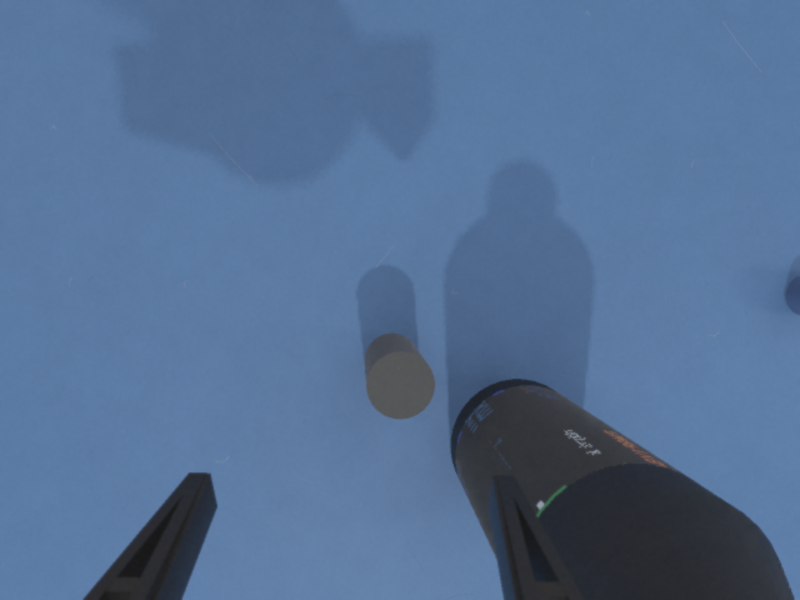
Calculate the end-effector-frame translation, excluding approach, that aligns the gripper with the spot at (261,556). Left: 6.0 cm; down: 15.1 cm
The bottle — how much sideways and how much up or down to line up? Right: 6.6 cm; down: 2.4 cm
Report the spot at (280,164)'s offset above or below the gripper's aim line in the gripper's frame. Up: 2.7 cm
Please report the up or down distance, in the wrist camera image, between the gripper's pointing line and the spot at (476,189). Up: 1.4 cm
How far must the jaws travel forward to reach the level of the bottle? 1.9 cm
